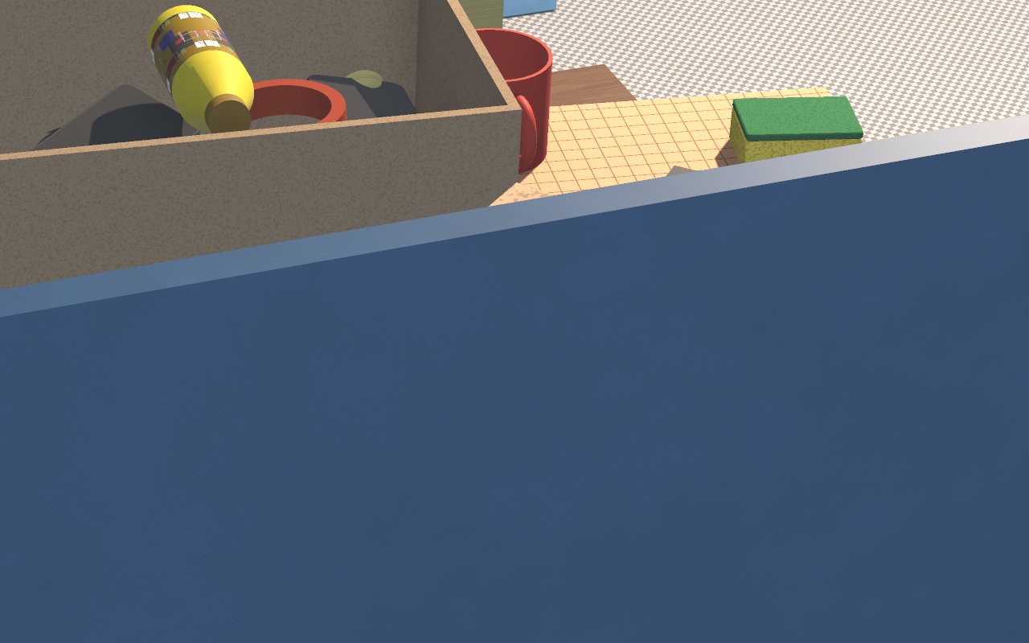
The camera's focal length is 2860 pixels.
Looking at this photo, what's the depth of the bottle seen at column 201, row 70? (in feet) Format: JSON
Answer:
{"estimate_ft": 6.5}
Looking at this photo, what's the depth of pixel column 258, row 64? (in feet) Format: JSON
Answer:
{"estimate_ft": 7.2}
Looking at this photo, what's the depth of the sponge seen at column 791, row 126? (in feet) Format: JSON
Answer:
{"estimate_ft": 7.4}
Looking at this photo, what's the depth of pixel column 473, row 229? (in feet) Format: JSON
Answer:
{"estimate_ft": 4.0}
Looking at this photo, what's the depth of pixel column 144, row 285? (in feet) Format: JSON
Answer:
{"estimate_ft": 3.9}
Looking at this photo, what's the depth of pixel column 704, row 519? (in feet) Format: JSON
Answer:
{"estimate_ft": 4.5}
What's the as-the-crow-flies distance from the sponge seen at column 791, row 126 to the bottle seen at column 201, row 70? (in feet) Format: JSON
Answer:
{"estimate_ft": 1.7}
Tell me the distance between pixel column 474, row 10 and pixel column 144, row 285. (in feet) Format: JSON
Answer:
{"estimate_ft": 4.9}
